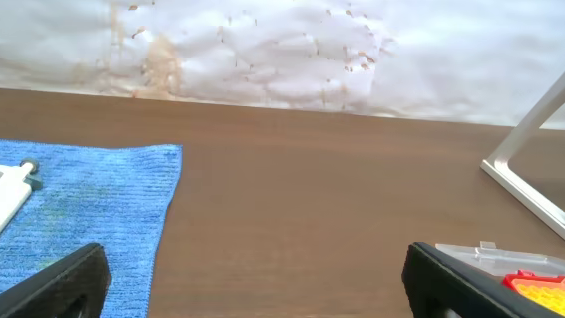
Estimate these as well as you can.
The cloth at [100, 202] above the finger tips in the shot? yes
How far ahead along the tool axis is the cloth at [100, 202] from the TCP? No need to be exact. 20 centimeters
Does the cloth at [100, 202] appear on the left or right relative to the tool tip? left
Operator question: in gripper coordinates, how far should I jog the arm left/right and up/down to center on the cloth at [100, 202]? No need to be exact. left by 17 centimeters and down by 14 centimeters
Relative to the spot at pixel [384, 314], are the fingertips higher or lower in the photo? higher
